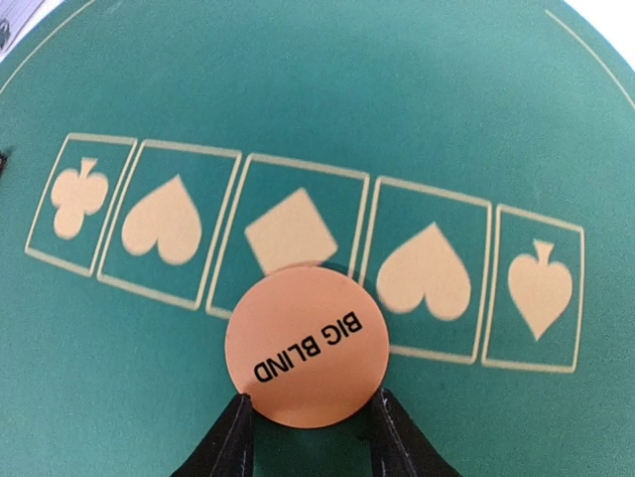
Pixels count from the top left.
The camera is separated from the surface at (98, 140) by 12.3 centimetres.
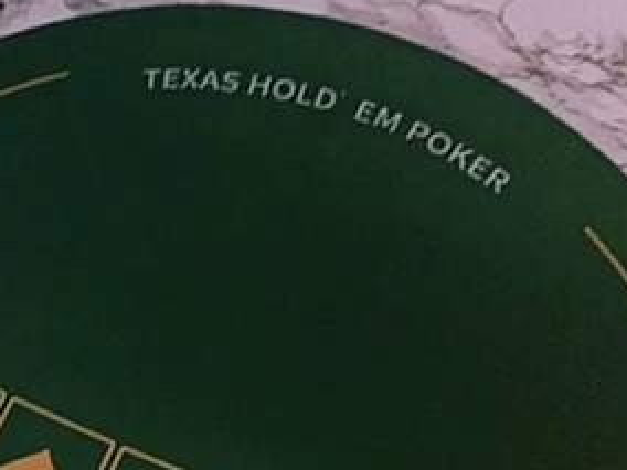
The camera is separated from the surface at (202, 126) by 31.8 centimetres.
